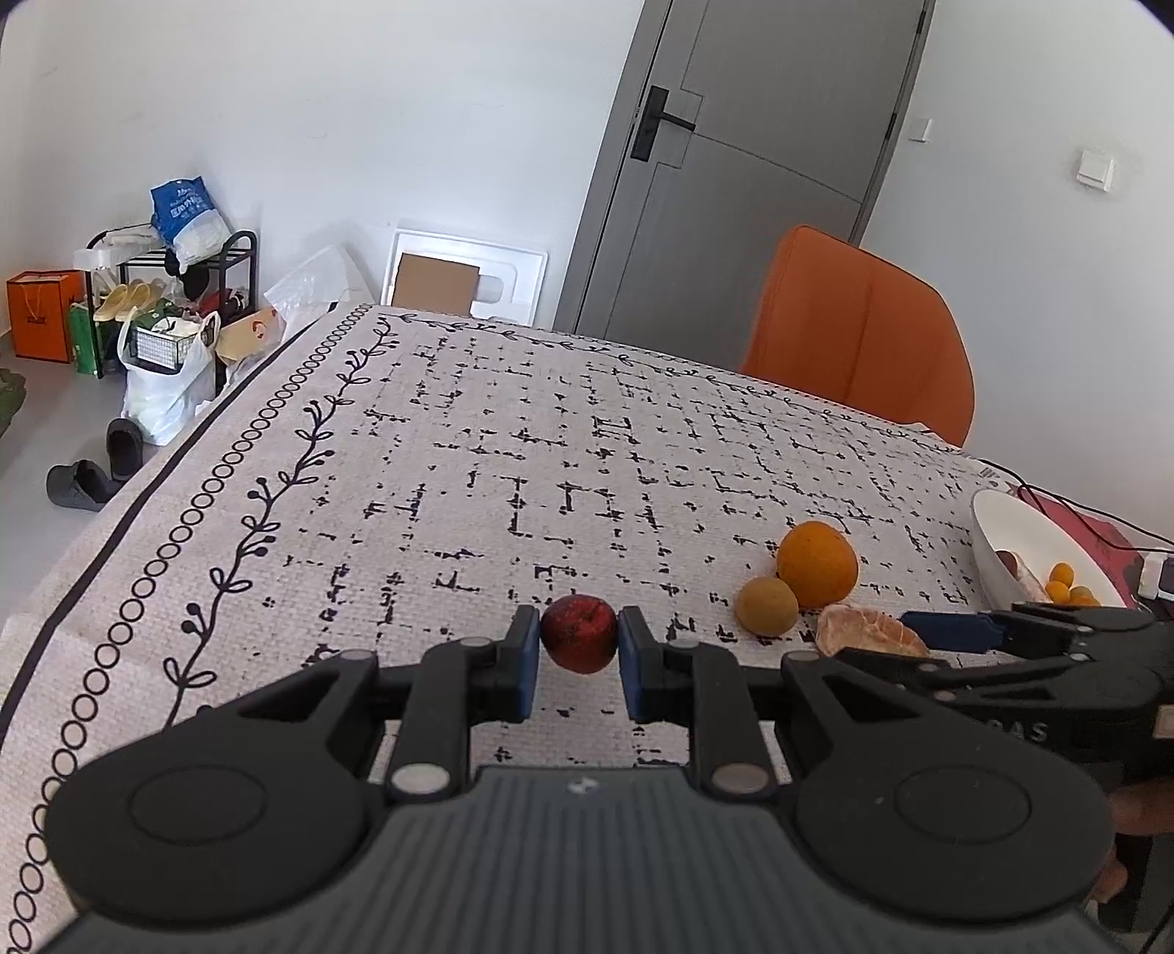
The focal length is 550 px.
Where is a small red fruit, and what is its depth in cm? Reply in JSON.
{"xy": [578, 633], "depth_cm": 13.4}
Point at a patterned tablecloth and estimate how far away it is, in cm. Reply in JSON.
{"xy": [456, 470], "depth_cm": 25.9}
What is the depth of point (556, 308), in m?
1.614
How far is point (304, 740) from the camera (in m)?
0.062
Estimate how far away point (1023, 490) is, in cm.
52.8
